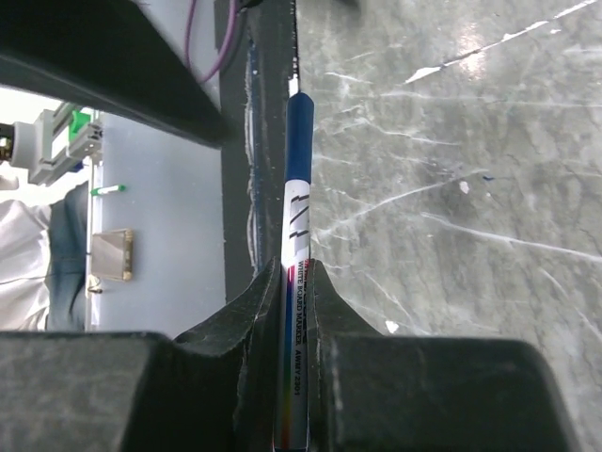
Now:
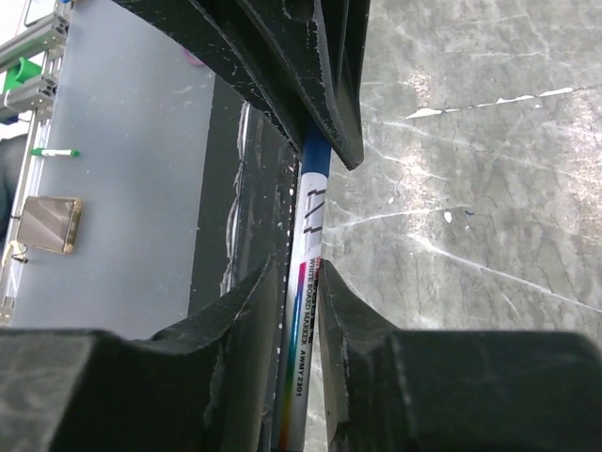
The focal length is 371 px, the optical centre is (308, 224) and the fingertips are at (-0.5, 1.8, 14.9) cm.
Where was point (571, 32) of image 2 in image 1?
out of view
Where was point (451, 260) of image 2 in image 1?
[474, 237]
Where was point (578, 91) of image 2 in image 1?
out of view
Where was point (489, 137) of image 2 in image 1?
[499, 83]
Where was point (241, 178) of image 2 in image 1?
[254, 184]
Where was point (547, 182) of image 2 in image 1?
[579, 122]
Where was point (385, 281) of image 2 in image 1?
[405, 270]
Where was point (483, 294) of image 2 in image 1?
[518, 272]
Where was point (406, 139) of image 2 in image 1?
[407, 108]
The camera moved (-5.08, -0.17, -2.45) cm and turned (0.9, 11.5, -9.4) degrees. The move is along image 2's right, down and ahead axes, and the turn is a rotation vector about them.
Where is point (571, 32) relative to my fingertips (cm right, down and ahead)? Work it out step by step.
Match in image 1: out of view, so can't triangulate
Depth by eye ≈ 25.3 cm
Right of the camera ≈ 18.2 cm
Down from the camera ≈ -13.2 cm
Offset = (right, down, depth) − fingertips = (18.2, -13.2, 25.3) − (-0.5, 1.8, 14.9) = (18.7, -15.0, 10.4) cm
Between the fingers? no
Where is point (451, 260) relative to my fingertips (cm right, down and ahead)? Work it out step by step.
Match in image 1: (474, 237)
Lens distortion: small
Corrected for the turn = (474, 237) rotated by (-0.9, -11.5, 9.4) degrees = (387, 261)
Shift in x = 387 − 451 = -64 px
Pixels from centre = 387 − 308 = 79 px
Depth = (focal length × move right − pixels from centre × move ahead) ÷ shift = (371 × (-5.08) − 79 × (-2.45)) ÷ (-64) = (-1884.68 − (-193.55)) ÷ (-64) = -1691.13 ÷ (-64) = 26.4 cm
Right of the camera = (x − centre x) × depth ÷ focal length = (451 − 308) × 26.4 ÷ 371 = 10.2 cm
Down from the camera = (y − centre y) × depth ÷ focal length = (260 − 224) × 26.4 ÷ 371 = 2.6 cm
Offset = (right, down, depth) − fingertips = (10.2, 2.6, 26.4) − (-0.5, 1.8, 14.9) = (10.7, 0.8, 11.5) cm
Between the fingers? no
